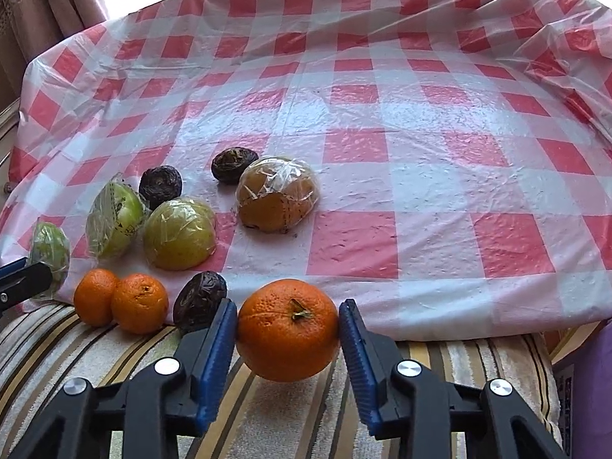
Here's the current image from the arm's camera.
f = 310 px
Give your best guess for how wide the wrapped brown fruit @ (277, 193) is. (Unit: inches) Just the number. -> 2.3
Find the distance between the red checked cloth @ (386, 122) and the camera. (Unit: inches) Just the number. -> 11.3
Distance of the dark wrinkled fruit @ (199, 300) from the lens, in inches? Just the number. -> 6.3
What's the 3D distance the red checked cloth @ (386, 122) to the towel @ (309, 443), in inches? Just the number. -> 11.1
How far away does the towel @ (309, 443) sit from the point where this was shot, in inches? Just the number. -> 4.2
